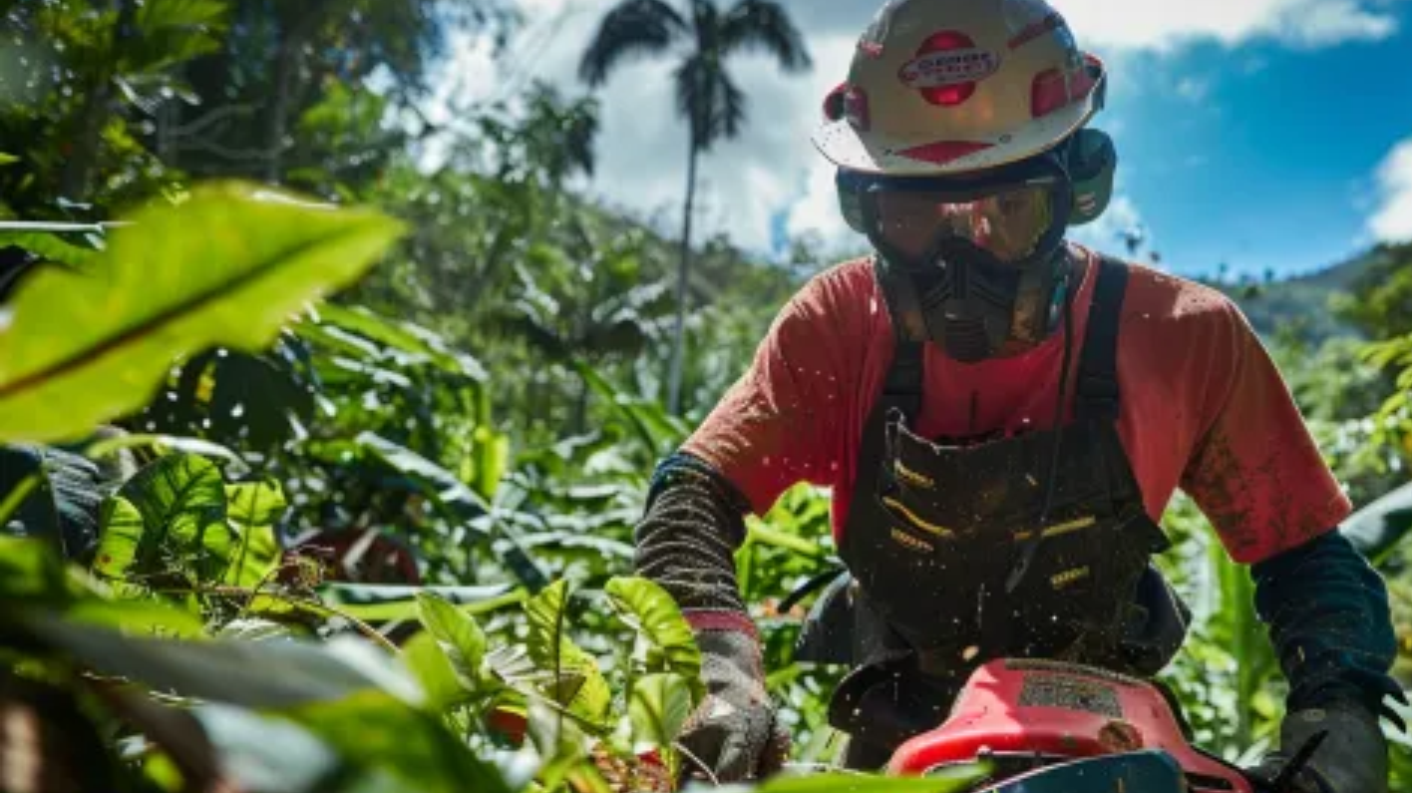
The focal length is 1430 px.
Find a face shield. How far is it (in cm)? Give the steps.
Position in the image: (970, 252)
Edges: (842, 198), (1063, 288)
Size in pixels = √((1063 − 842)² + (288 − 198)²) = 239 px
Physical size ≈ 21.4 cm
Depth = focal length × physical size / size in pixels = 1430 × 21.4 / 239 = 128.0 cm
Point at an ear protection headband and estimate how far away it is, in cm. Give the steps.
Position in the image: (1066, 160)
Edges: (839, 196), (1117, 166)
Size in pixels = √((1117 − 839)² + (196 − 166)²) = 280 px
Physical size ≈ 26.6 cm
Depth = focal length × physical size / size in pixels = 1430 × 26.6 / 280 = 135.8 cm
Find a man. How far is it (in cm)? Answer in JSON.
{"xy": [1015, 432], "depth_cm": 130.8}
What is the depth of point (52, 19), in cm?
162.7
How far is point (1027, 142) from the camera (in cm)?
129.9
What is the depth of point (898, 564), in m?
1.261
